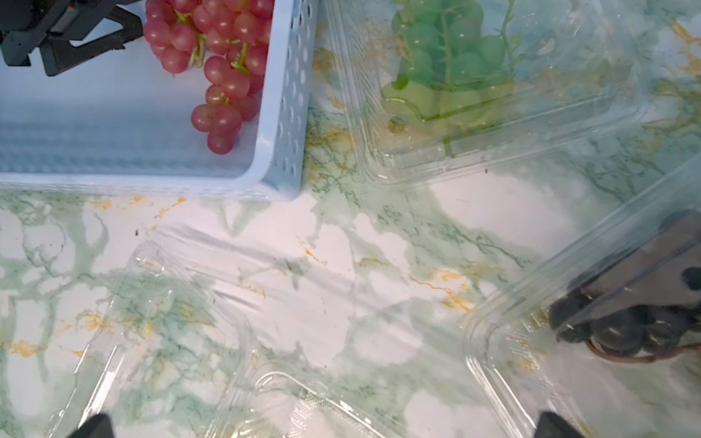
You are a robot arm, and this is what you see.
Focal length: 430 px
| the point at (324, 407) distance to camera | 26 cm. |
| nearer the camera, the point at (474, 227) or the point at (283, 41) | The point at (283, 41). |
| range to the point at (425, 157) | 27 cm. |
| the point at (411, 266) distance from lens | 26 cm. |
| depth reading for the point at (374, 60) | 29 cm. |
| 3D distance between the point at (324, 407) and the point at (374, 60) | 21 cm. |
